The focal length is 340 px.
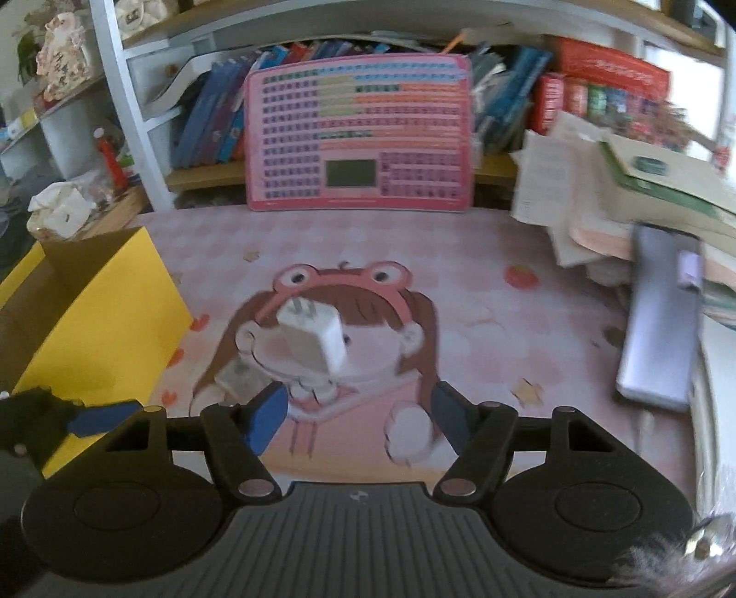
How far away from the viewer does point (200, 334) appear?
315 mm

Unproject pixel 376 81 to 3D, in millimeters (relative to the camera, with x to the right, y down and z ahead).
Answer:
(25, -292, 379)

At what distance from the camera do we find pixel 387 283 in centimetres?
34.1

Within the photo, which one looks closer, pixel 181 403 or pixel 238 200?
pixel 181 403

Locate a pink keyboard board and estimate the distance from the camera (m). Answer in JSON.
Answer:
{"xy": [359, 134], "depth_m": 0.411}

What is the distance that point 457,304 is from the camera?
310 millimetres

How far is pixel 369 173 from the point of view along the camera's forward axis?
0.43m

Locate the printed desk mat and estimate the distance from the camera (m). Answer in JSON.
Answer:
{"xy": [483, 322], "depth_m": 0.292}

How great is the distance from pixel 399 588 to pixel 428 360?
24.1 centimetres

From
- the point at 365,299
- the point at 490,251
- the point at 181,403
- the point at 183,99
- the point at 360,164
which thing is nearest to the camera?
the point at 181,403

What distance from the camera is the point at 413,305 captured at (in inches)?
12.44

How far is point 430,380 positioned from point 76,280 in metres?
0.43

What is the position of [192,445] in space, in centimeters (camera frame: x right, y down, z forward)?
(-4.2, 3.6, 7.5)

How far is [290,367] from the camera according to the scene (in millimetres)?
278

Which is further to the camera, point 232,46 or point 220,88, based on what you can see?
point 232,46

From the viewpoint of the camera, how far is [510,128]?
0.42m

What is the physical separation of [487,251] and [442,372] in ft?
0.56

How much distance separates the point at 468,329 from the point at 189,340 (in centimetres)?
26.3

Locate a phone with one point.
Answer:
(658,322)

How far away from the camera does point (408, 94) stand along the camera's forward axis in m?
0.38
